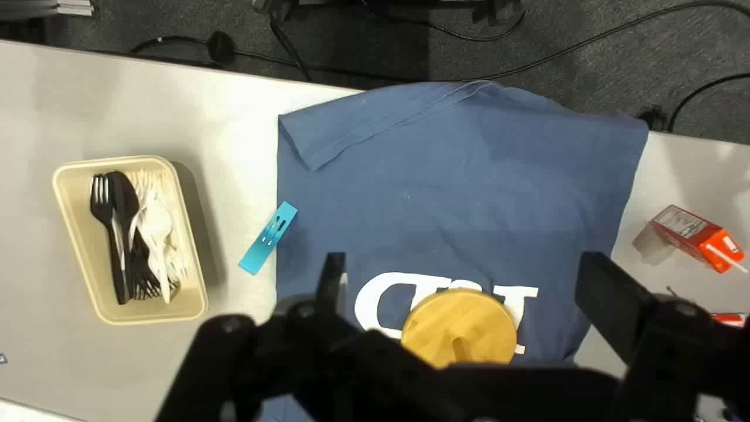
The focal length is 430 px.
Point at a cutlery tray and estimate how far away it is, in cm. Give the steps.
Location: (193, 281)
Opposite edges: (109, 158), (151, 323)
Span in the image = sqrt((151 - 109)**2 + (323 - 158)**2) = 170 px
True span ~ 22.7 cm
Depth = focal length * true span / span in the image = 430 * 22.7 / 170 = 57.4 cm
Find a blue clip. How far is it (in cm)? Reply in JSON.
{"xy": [268, 238], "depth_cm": 50.2}
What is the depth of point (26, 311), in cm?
63.3
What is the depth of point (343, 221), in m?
0.565
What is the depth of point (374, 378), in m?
0.084
